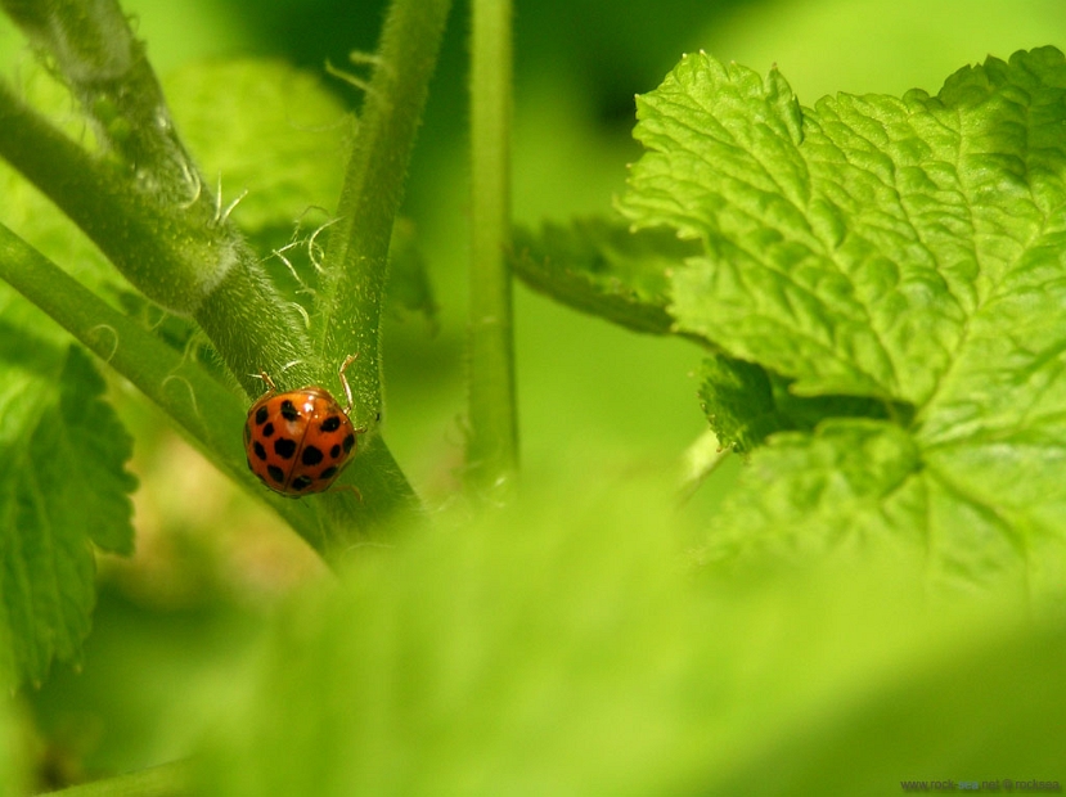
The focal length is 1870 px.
Measured in 3D, the distance from the blurred green leaf at [262, 136] to the green leaf at [603, 269] is 23mm.
The estimated depth of the ladybug's red shell from the camera is 89mm.
The straight-line distance between point [824, 685] and the ladybug's red shell at [298, 440] is 34mm.
